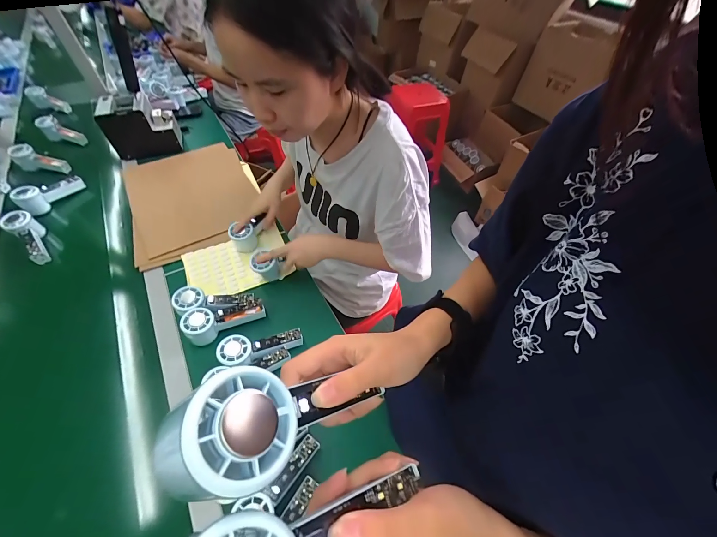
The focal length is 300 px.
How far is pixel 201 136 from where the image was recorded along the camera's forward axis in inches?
41.21

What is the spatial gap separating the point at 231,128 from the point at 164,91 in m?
0.309

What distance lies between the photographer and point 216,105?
4.764ft

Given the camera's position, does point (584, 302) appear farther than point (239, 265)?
No

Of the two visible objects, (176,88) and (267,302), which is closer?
(267,302)

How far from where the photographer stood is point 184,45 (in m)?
1.302

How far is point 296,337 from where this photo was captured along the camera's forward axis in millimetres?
583

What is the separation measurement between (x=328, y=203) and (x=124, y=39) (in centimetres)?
68.2

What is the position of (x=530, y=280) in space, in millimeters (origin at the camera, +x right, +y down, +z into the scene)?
(142, 10, 248)

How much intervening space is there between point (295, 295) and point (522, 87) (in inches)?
87.51

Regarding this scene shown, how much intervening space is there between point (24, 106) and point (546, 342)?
1689 mm

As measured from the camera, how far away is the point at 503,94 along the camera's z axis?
6.760 feet

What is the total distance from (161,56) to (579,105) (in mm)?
1593

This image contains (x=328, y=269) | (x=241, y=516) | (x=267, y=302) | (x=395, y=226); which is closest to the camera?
(x=241, y=516)

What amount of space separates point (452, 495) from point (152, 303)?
0.685 m

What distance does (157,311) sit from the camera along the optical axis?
64.2 centimetres

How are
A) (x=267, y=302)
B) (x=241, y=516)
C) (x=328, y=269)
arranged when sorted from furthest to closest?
(x=328, y=269) > (x=267, y=302) > (x=241, y=516)

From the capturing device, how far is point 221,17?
344mm

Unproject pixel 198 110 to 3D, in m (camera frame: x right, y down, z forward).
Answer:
(-0.575, -0.569, 1.081)

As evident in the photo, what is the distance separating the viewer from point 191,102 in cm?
108.6

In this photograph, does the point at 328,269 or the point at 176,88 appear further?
the point at 176,88

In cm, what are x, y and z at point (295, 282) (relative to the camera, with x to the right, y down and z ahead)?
(-14.9, 3.2, 71.6)

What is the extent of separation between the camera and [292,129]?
453 millimetres
